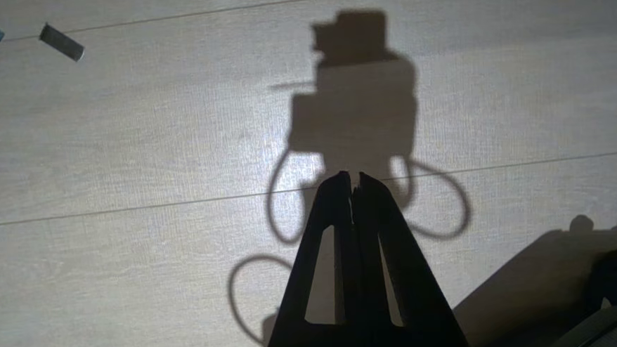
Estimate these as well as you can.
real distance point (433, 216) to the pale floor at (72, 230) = 41.1 centimeters
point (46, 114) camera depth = 50.8 centimeters
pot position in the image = no pot visible
